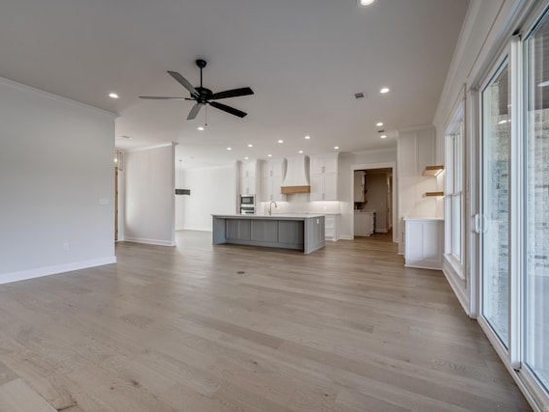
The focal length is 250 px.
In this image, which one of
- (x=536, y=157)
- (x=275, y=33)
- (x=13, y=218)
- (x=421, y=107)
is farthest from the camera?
(x=421, y=107)

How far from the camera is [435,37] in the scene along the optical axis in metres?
2.76

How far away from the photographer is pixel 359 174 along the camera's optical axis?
32.7 feet

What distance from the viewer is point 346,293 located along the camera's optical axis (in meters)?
3.19

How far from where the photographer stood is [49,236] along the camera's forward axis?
13.1 feet

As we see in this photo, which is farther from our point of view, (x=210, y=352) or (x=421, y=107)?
(x=421, y=107)

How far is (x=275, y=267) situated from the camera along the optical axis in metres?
4.52

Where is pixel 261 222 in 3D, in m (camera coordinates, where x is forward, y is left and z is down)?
(6.81, 0.35, 0.44)

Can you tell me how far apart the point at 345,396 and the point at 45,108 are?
18.0 ft

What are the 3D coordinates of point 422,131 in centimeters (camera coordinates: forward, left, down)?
(590, -333, -168)

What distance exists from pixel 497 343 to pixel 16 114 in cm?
625

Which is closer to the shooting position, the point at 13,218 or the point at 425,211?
the point at 13,218

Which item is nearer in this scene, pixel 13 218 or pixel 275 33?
pixel 275 33

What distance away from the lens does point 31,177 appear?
12.5 ft

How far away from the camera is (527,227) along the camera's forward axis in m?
1.69

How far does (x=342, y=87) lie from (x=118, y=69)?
311 cm

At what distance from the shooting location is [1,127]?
3.51 m

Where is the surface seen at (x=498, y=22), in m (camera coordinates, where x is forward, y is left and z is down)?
(1.82, -1.54, -1.26)

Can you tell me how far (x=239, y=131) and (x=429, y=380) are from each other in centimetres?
561

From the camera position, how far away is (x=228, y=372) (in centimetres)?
164

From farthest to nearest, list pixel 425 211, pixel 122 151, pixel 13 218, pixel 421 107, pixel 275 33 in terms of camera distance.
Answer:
pixel 122 151
pixel 425 211
pixel 421 107
pixel 13 218
pixel 275 33

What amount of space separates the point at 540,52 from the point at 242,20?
2252mm

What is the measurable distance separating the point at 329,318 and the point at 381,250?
445 cm
